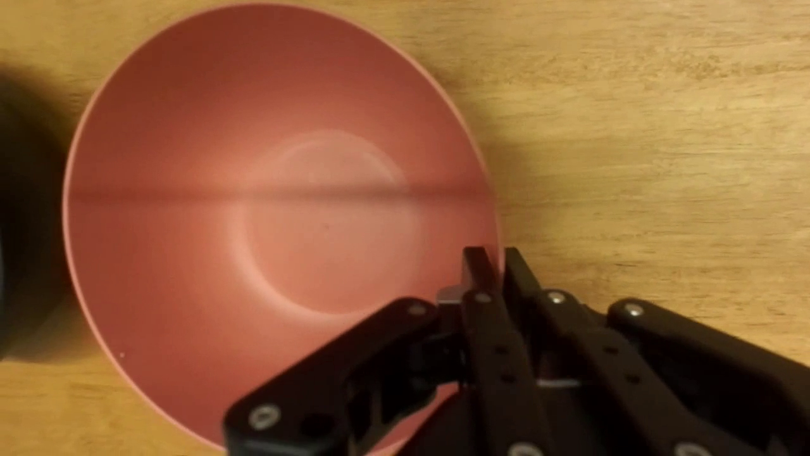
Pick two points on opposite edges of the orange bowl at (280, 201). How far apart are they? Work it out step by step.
Real size ≈ 14.9 cm
Opposite edges: (84, 310), (431, 78)
Size in pixels = √((431 − 84)² + (310 − 78)²) = 417 px
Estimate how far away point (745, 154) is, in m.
0.188
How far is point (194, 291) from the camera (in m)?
0.204
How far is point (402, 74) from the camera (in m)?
0.160
